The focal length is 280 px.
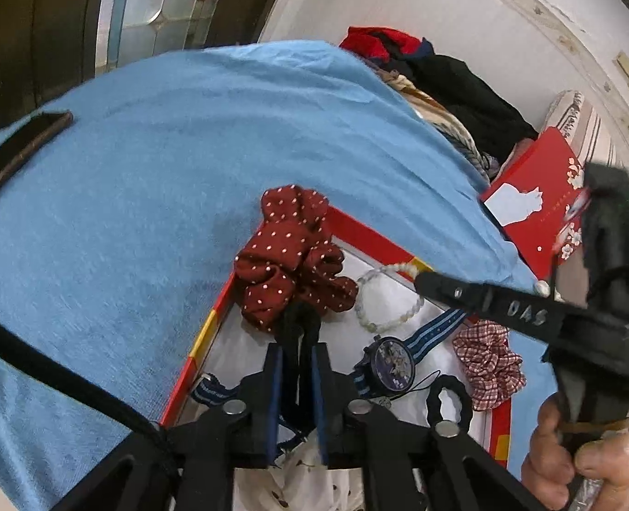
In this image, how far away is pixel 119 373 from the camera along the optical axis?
0.365 feet

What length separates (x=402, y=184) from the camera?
33.5 centimetres

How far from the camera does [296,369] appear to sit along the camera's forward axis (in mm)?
108

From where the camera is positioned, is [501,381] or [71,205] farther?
[501,381]

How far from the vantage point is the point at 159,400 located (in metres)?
0.12

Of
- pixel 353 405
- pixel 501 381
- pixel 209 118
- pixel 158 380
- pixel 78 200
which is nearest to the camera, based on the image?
pixel 353 405

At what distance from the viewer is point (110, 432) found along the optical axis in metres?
0.09

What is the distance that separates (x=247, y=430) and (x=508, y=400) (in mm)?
257

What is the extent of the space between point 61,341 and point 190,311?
0.08m

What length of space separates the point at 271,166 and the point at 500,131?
0.65 metres

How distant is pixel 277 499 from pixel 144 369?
0.306ft

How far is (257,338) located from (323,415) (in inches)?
3.38

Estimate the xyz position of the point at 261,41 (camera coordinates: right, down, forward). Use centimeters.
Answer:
(-17.1, -76.4, 77.9)

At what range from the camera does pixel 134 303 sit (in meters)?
0.13

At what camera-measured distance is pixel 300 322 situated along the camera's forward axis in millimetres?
124

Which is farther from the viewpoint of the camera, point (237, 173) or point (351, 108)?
point (351, 108)

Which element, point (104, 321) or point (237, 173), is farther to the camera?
point (237, 173)

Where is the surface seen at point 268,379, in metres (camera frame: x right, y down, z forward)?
(-0.016, 0.042, 0.089)

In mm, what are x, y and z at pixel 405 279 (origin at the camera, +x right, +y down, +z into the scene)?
(79, 20, 234)

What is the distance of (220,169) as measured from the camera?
21.2 centimetres

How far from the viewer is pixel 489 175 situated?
54.6 centimetres

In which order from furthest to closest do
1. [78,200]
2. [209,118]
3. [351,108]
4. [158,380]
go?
[351,108]
[209,118]
[78,200]
[158,380]
